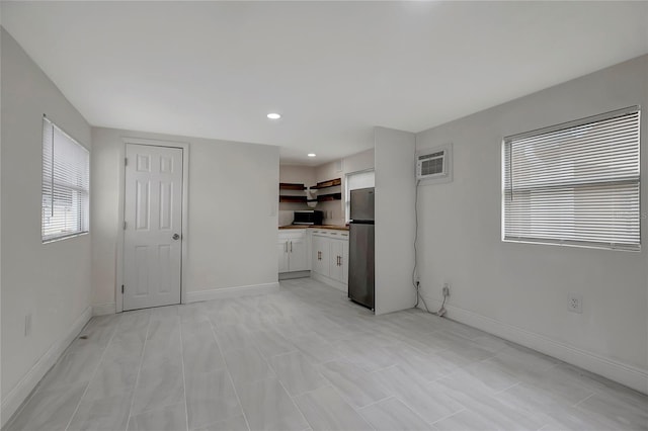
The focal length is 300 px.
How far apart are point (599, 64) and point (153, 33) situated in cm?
307

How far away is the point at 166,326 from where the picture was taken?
3250 mm

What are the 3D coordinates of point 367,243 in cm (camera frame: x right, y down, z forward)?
(56, 36, 391)

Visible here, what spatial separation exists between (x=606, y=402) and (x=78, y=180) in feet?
15.9

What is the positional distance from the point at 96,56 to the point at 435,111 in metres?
2.96

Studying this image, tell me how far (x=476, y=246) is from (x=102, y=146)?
14.8 feet

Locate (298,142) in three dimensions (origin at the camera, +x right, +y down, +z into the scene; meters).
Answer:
(-0.38, -1.08, 4.41)

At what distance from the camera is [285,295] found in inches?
175

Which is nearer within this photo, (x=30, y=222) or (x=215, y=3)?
(x=215, y=3)

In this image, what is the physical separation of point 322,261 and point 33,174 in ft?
13.1

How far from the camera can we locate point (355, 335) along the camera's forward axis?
3027 millimetres

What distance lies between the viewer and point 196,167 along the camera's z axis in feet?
13.6

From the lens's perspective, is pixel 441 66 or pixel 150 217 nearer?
pixel 441 66

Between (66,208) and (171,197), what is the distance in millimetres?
1264

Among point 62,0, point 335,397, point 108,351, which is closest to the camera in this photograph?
point 62,0

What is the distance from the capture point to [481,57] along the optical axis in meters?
2.07

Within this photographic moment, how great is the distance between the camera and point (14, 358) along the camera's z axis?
6.03ft

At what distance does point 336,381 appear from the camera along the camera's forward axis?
2.16m

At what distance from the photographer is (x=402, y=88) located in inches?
102

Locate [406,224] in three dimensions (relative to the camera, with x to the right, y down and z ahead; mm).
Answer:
(1073, 112, 3889)

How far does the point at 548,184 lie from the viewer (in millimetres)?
2639

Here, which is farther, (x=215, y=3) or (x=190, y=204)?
(x=190, y=204)

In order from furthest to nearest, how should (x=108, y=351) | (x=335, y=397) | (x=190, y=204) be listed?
(x=190, y=204) → (x=108, y=351) → (x=335, y=397)
